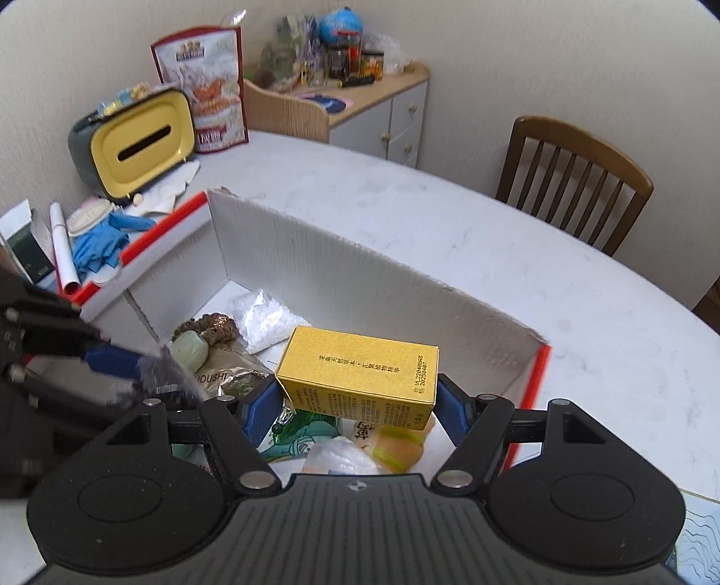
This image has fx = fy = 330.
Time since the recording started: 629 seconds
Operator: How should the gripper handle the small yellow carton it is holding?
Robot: Grip it firmly enough not to drop it, but gently enough not to crush the cardboard.
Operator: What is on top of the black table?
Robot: The table is white, not black; a large open box and other items are on it.
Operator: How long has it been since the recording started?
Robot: It has been 629 seconds since the recording started.
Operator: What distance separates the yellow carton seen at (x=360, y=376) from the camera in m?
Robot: The depth is 0.113 meters.
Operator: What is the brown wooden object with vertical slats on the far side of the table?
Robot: A chair
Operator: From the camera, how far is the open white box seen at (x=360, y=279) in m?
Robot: Roughly 0.223 meters.
